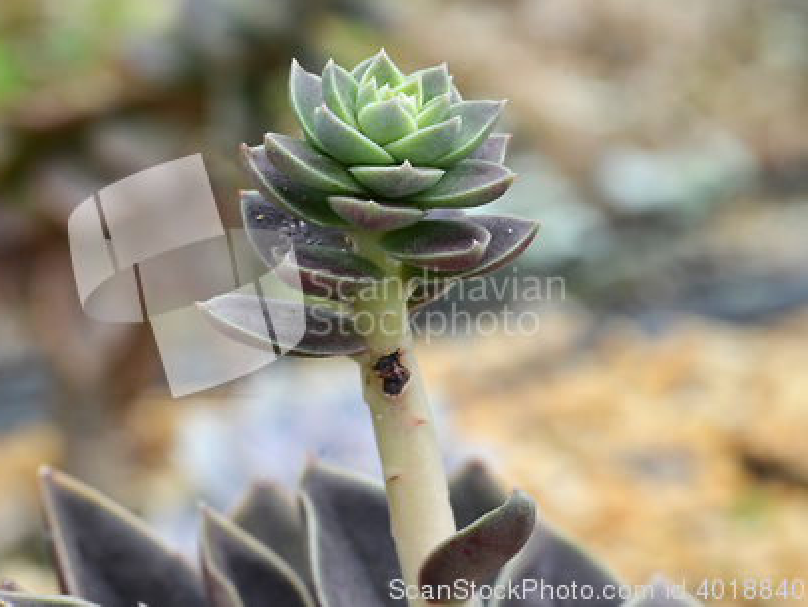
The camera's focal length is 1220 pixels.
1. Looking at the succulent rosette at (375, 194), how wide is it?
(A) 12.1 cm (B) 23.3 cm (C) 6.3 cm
C
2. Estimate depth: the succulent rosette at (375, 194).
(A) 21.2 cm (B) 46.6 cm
A
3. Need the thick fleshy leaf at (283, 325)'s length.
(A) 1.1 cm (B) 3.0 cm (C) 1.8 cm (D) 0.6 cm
B
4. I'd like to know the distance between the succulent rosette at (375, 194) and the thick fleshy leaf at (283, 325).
2.8 cm
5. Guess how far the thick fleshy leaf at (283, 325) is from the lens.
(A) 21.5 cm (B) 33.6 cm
A
